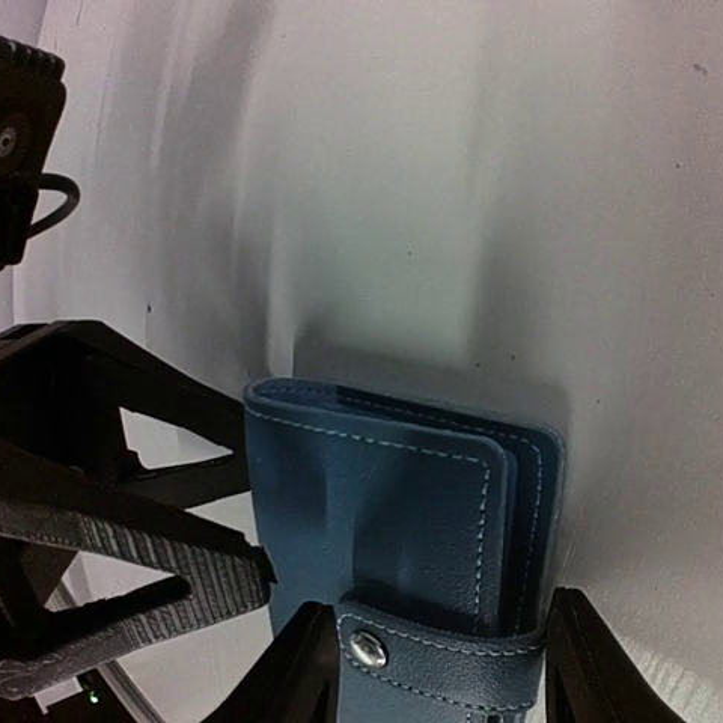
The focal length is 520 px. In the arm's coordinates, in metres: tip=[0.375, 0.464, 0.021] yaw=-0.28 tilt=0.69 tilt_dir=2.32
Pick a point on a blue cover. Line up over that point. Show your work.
Blue cover: pixel (407, 512)
Spot straight below the gripper: (428, 626)
Error right in the image ~ -0.004 m
Error up in the image ~ 0.024 m
Image right, in the arm's axes = (cos(yaw), sin(yaw)) = (cos(-0.28), sin(-0.28)) = (0.961, -0.276)
Image up, in the arm's axes = (-sin(yaw), cos(yaw)) = (0.276, 0.961)
Move = error right * image right + error up * image up = -0.004 * (0.961, -0.276) + 0.024 * (0.276, 0.961) = (0.003, 0.024) m
Goal = tip + move = (0.375, 0.464) + (0.003, 0.024) = (0.378, 0.488) m
Distance to move = sqrt(0.003**2 + 0.024**2) = 0.024 m
Lined up already (within 0.02 m)? 0.024 >= 0.02, so no
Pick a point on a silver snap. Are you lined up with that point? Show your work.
Silver snap: pixel (368, 648)
Spot straight below the gripper: (428, 626)
Error right in the image ~ -0.012 m
Error up in the image ~ -0.009 m
Image right, in the arm's axes = (cos(yaw), sin(yaw)) = (cos(-0.28), sin(-0.28)) = (0.961, -0.276)
Image up, in the arm's axes = (-sin(yaw), cos(yaw)) = (0.276, 0.961)
Move = error right * image right + error up * image up = -0.012 * (0.961, -0.276) + (-0.009) * (0.276, 0.961) = (-0.014, -0.005) m
Goal = tip + move = (0.375, 0.464) + (-0.014, -0.005) = (0.361, 0.459) m
Distance to move = sqrt((-0.014)**2 + (-0.005)**2) = 0.015 m
Lined up (within 0.02 m)? 0.015 < 0.02, so yes
